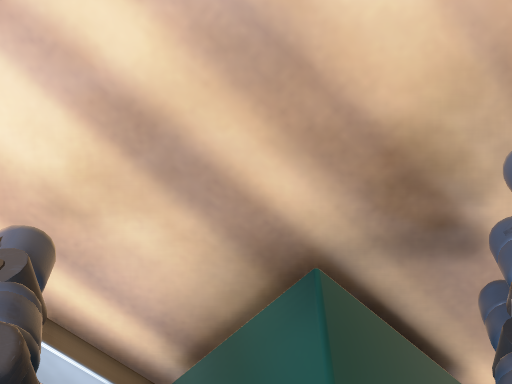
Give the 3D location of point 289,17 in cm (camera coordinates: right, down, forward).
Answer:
(1.0, -5.3, 13.3)

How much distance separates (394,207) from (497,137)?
0.041 metres

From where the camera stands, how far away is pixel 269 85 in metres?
0.143

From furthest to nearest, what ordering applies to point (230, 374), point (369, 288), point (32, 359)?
point (369, 288)
point (230, 374)
point (32, 359)

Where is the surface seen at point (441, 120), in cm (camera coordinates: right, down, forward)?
(6.2, -2.4, 14.6)

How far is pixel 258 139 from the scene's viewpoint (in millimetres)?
152

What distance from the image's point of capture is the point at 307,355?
128mm

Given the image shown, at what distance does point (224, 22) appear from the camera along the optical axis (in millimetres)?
135

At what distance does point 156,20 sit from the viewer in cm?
13.5

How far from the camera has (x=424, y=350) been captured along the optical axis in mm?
193

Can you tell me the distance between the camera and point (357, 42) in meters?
0.136

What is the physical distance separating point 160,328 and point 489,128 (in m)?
0.153

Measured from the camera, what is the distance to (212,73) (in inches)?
5.59

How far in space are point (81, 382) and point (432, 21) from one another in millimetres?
198

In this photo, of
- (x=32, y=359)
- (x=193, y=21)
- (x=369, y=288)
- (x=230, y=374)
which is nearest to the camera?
(x=32, y=359)

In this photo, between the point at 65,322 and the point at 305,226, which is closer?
the point at 305,226

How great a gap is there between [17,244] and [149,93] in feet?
0.202

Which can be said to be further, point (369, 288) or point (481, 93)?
point (369, 288)

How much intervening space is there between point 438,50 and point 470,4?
0.015 m

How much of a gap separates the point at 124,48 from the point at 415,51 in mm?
92

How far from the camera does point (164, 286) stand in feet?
0.601

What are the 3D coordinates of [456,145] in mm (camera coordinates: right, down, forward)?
(68, -16, 149)

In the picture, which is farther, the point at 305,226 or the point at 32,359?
the point at 305,226
